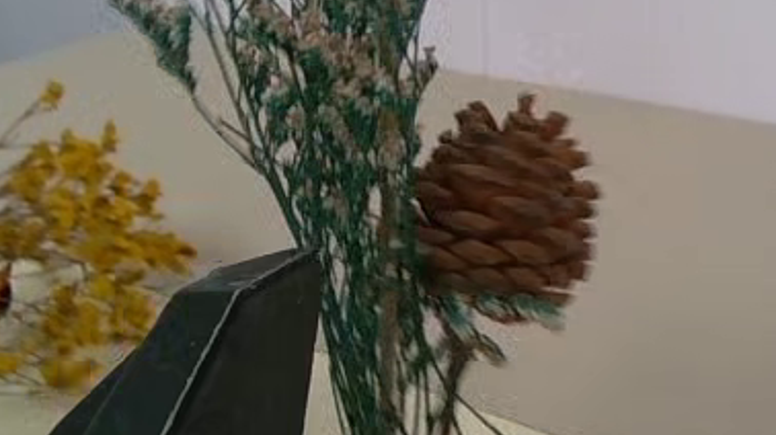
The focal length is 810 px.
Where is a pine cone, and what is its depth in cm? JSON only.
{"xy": [501, 208], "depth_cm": 15.6}
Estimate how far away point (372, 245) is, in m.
0.152
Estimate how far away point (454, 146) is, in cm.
16.0
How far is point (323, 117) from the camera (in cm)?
13.9
